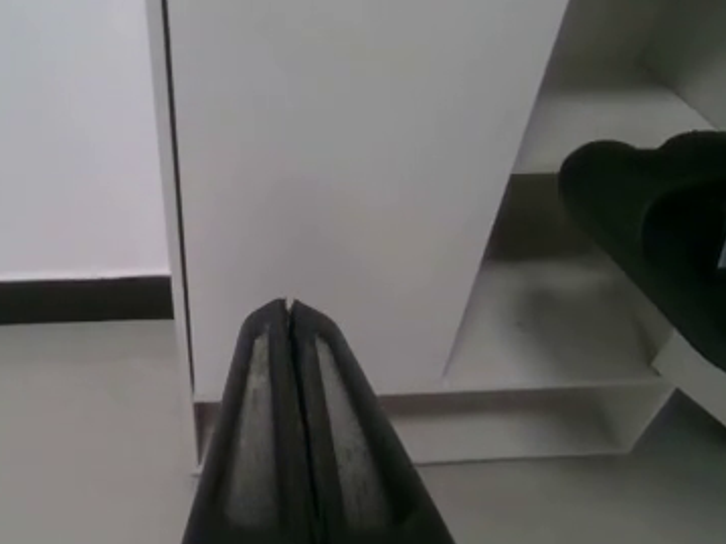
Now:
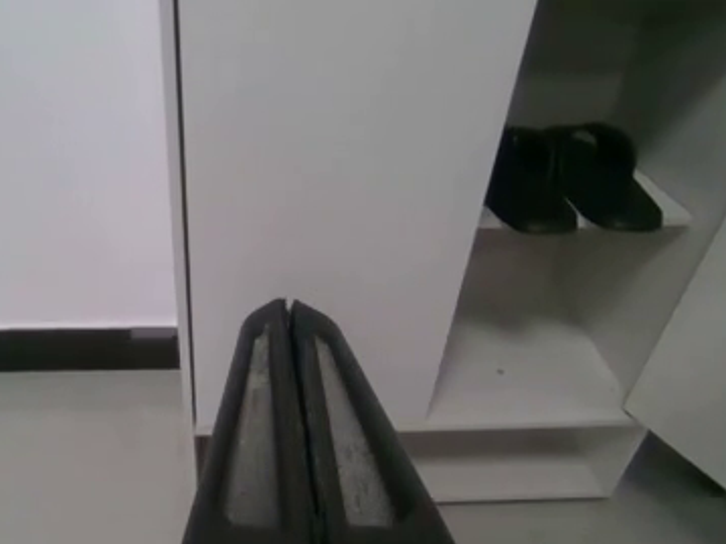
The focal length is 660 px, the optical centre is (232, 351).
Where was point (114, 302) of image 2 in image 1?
[103, 251]
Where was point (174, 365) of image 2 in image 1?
[170, 320]
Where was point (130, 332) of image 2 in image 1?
[122, 282]
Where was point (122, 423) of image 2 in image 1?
[116, 382]
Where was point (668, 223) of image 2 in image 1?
hidden
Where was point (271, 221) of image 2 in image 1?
[276, 176]
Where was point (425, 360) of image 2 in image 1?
[444, 323]
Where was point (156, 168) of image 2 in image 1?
[144, 104]
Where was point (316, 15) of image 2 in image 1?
out of view
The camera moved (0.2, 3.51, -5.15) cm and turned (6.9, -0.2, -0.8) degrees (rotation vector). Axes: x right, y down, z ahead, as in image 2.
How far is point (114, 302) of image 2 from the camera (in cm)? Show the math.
Match in image 1: (103, 251)
Lens distortion: small
With the camera's turn undone = (103, 251) rotated by (-6.9, 0.2, 0.8) degrees = (108, 330)
Disparity in y = 330 - 302 = 28 px
Pixels from centre = 330 - 351 = -21 px
Depth = (focal length × move down - pixels from centre × move ahead) / disparity = (660 × 3.51 - (-21) × (-5.15)) / 28 = (2316.6 - 108.15) / 28 = 2208.45 / 28 = 78.9 cm
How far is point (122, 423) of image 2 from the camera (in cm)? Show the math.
Match in image 1: (116, 382)
Lens distortion: small
With the camera's turn undone = (116, 382) rotated by (-6.9, 0.2, 0.8) degrees = (116, 461)
Disparity in y = 461 - 423 = 38 px
Pixels from centre = 461 - 351 = 110 px
Depth = (focal length × move down - pixels from centre × move ahead) / disparity = (660 × 3.51 - 110 × (-5.15)) / 38 = (2316.6 - (-566.5)) / 38 = 2883.1 / 38 = 75.9 cm
